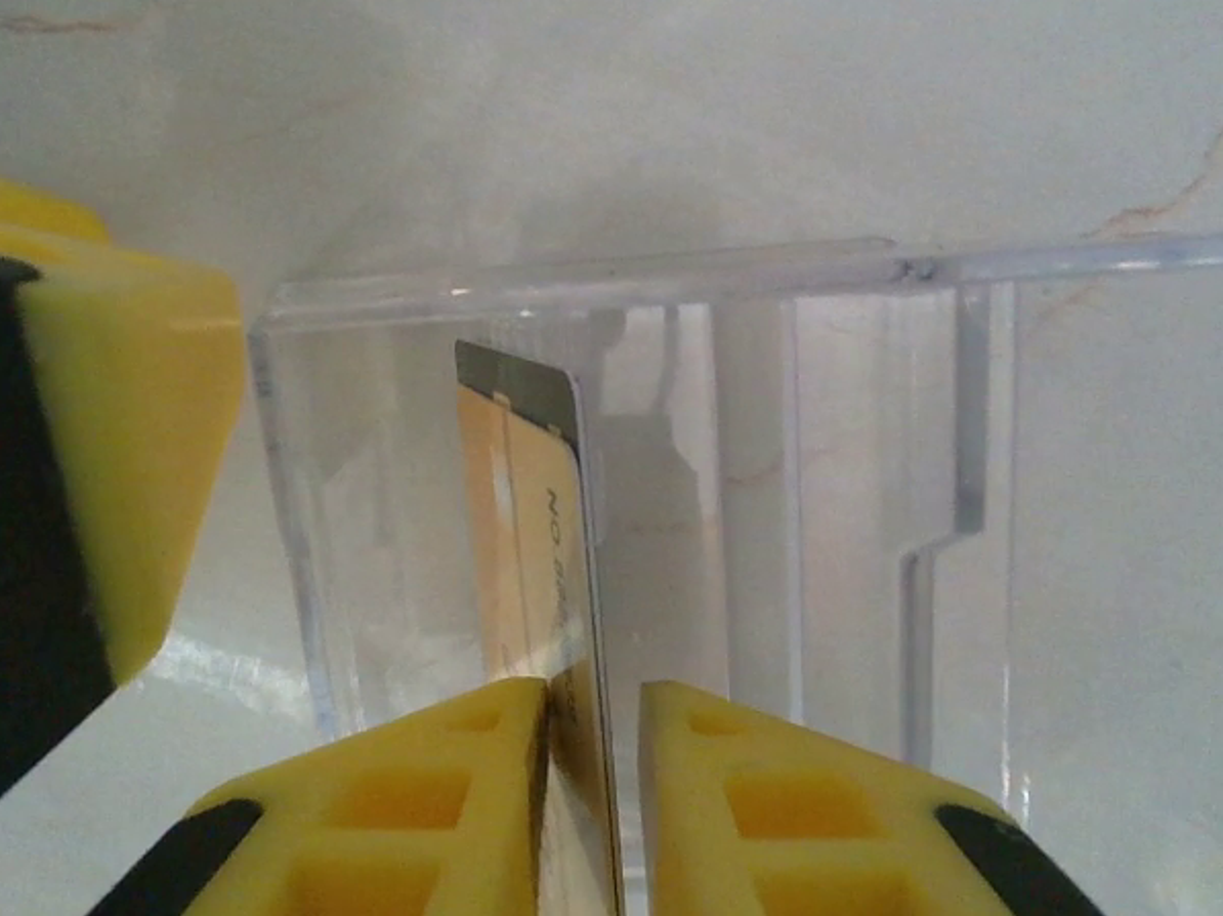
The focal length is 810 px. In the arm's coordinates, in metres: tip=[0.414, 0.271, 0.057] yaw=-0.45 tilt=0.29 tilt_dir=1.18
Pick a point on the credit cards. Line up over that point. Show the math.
Credit cards: at (527, 531)
Where the gripper would land: (595, 716)
Gap right in the picture ≈ -0.009 m
Gap up in the picture ≈ 0.020 m
Picture right, in the arm's axes = (cos(yaw), sin(yaw)) = (cos(-0.45), sin(-0.45)) = (0.900, -0.435)
Picture up, in the arm's axes = (-sin(yaw), cos(yaw)) = (0.435, 0.900)
Move = gap right × picture right + gap up × picture up = -0.009 × (0.900, -0.435) + 0.020 × (0.435, 0.900) = (0.001, 0.022) m
New position = tip + move = (0.414, 0.271) + (0.001, 0.022) = (0.415, 0.293) m
Distance to move = √(0.001² + 0.022²) = 0.022 m
Lined up already (within 0.02 m)? 0.022 ≥ 0.02, so no
